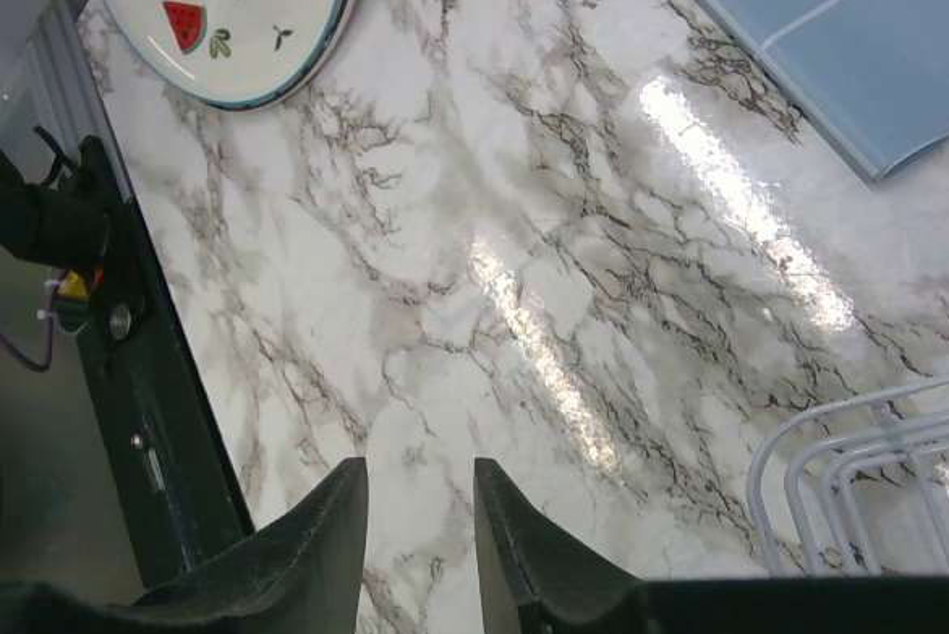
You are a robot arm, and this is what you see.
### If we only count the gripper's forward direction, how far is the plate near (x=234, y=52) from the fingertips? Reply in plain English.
Looking down the gripper's axis, the fingertips are behind the plate near (x=234, y=52) by 38.5 cm.

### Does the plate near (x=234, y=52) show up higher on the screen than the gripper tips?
Yes.

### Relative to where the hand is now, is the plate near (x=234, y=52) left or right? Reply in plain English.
With respect to the fingers, the plate near (x=234, y=52) is located on the left.

